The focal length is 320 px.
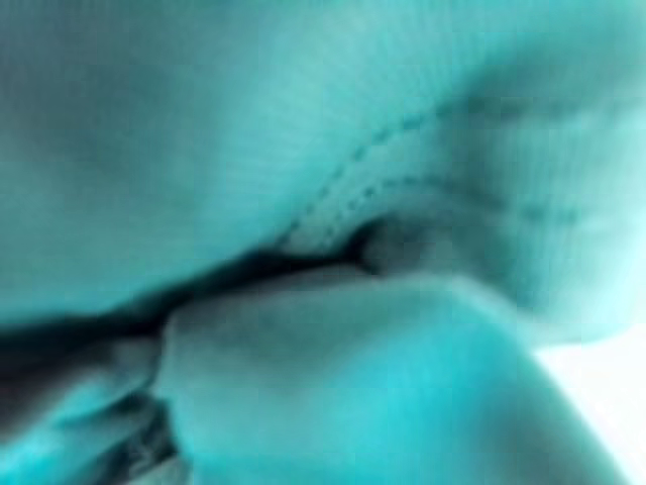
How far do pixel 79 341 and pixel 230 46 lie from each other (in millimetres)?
82

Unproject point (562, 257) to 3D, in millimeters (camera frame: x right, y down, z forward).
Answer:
(59, 0, 73)

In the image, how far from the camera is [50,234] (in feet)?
0.250

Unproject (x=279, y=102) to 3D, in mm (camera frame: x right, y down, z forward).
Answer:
(-8, -41, 83)

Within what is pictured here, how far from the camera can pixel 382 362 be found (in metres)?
0.071

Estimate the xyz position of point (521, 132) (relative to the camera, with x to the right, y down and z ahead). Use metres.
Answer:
(0.044, -0.026, 0.066)

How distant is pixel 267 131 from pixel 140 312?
61 millimetres

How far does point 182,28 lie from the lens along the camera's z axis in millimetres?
63

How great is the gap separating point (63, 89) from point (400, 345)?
0.319 feet

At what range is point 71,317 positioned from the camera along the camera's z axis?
0.075 m

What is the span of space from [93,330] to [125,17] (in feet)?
0.234

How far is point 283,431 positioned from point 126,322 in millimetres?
54

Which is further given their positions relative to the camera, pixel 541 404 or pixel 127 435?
pixel 127 435

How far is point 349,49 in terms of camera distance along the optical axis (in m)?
0.062

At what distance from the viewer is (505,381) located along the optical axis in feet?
0.217

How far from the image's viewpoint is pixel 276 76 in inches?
2.99

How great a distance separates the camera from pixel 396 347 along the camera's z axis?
7.4cm

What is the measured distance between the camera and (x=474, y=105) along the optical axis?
7.6 cm

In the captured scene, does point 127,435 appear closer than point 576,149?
No

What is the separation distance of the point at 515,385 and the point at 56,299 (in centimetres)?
10.0
